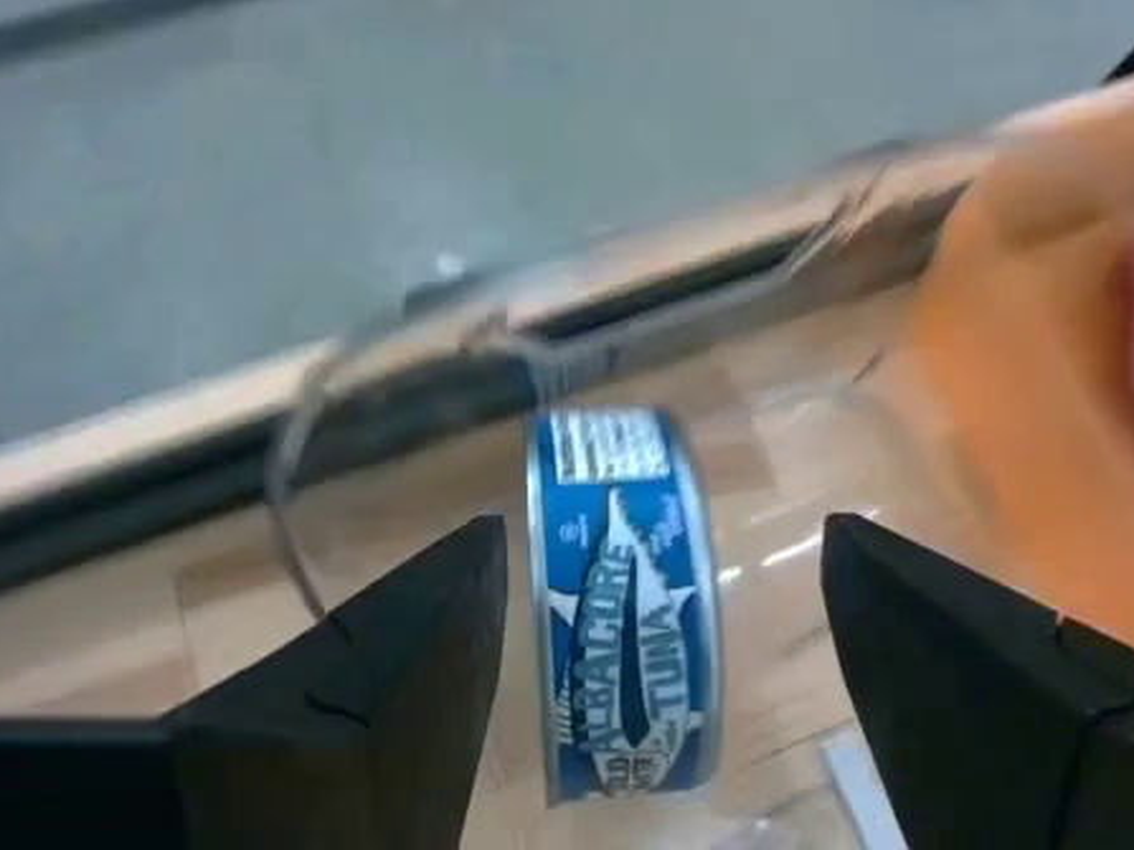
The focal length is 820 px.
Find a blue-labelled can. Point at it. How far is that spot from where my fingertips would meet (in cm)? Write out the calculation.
Where the fingertips would meet: pixel (671, 543), depth ≈ 11.0 cm
Blue-labelled can: pixel (625, 597), depth ≈ 14.3 cm
Forward = object depth - fingertip depth = 14.3 - 11.0 = 3.3 cm
Right of the fingertips ≈ -0.5 cm
Down from the fingertips ≈ 1.5 cm
Total distance = sqrt(forward^2 + right^2 + down^2) = sqrt(3.3^2 + (-0.5)^2 + 1.5^2) = 3.7 cm
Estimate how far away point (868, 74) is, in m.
1.36
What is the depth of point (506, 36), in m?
1.35
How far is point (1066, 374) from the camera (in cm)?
25.1
